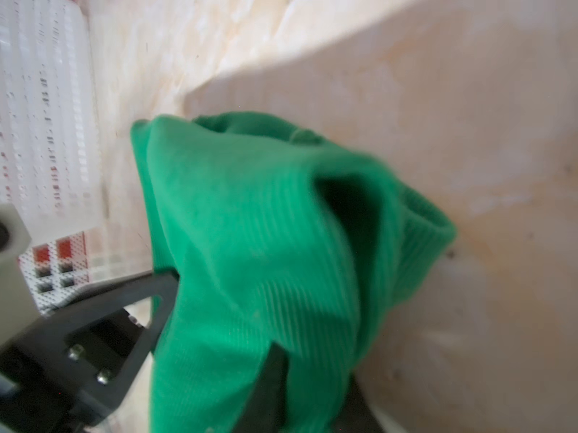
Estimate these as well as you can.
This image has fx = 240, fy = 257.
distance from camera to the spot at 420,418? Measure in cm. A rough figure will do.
8
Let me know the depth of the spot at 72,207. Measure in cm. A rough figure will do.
33
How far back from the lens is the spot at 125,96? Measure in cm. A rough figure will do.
26
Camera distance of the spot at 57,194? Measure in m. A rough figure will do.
0.32
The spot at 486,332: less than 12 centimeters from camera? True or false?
True
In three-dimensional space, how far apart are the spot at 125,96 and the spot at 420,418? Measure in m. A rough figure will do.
0.33
